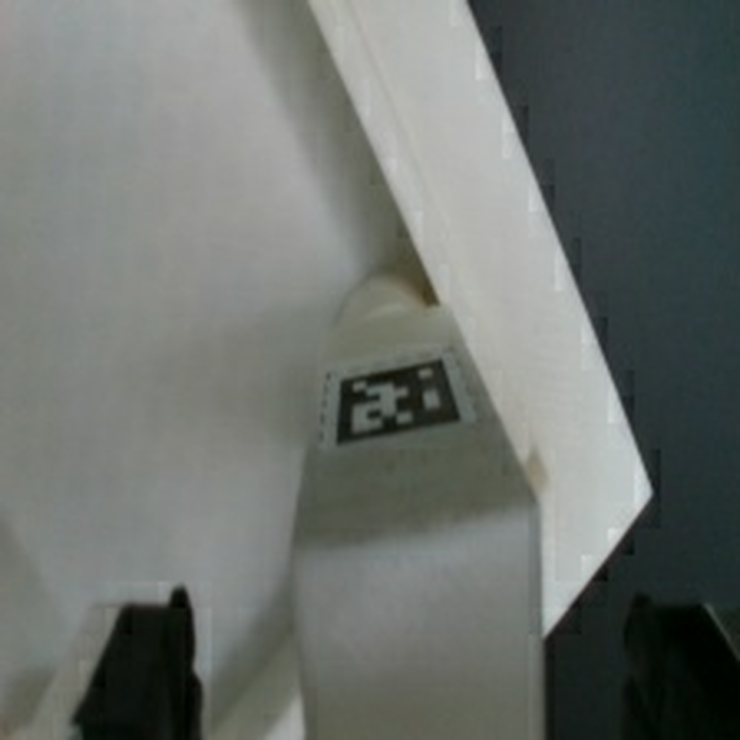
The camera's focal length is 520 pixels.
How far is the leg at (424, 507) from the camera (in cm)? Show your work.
Real size ≈ 3.0 cm
Edge pixels: (302, 507), (536, 507)
Size in the image = 536 − 302 = 234 px
Distance = focal length × real size / size in the image = 520 × 3.0 / 234 = 6.7 cm
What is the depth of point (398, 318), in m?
0.126
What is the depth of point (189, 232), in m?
0.140
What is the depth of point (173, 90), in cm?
13.5
